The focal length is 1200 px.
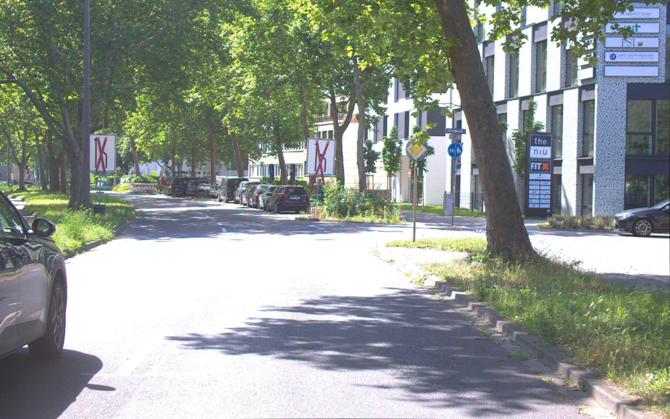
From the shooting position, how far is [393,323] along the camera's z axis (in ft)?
45.0

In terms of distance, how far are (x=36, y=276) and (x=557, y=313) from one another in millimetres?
6159

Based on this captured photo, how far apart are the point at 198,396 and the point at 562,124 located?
182ft

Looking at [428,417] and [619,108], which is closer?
[428,417]

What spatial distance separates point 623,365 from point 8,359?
4.68m

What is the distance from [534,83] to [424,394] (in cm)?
5808

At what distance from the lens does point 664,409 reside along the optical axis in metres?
7.76

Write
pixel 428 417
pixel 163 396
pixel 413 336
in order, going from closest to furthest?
pixel 428 417, pixel 163 396, pixel 413 336

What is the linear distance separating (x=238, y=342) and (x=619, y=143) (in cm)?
4674

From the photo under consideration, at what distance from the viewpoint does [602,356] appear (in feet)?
32.8

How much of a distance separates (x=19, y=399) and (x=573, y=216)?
4479cm

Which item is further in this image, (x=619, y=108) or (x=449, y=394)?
(x=619, y=108)

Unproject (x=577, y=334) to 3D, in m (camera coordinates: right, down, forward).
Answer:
(2.32, 1.22, 11.36)

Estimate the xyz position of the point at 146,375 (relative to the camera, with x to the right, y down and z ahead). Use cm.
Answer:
(-155, 140, 990)

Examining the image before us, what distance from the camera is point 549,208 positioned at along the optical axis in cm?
5287

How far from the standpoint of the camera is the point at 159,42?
173 feet

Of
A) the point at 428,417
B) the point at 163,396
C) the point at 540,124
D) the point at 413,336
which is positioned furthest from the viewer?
the point at 540,124

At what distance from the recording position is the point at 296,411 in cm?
836

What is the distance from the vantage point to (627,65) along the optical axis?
5611cm

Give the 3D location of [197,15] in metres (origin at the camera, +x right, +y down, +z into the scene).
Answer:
(-5.64, -7.83, 49.75)

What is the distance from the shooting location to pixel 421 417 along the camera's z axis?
815 cm

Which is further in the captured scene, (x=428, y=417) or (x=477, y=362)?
(x=477, y=362)

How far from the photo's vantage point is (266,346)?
1189 cm
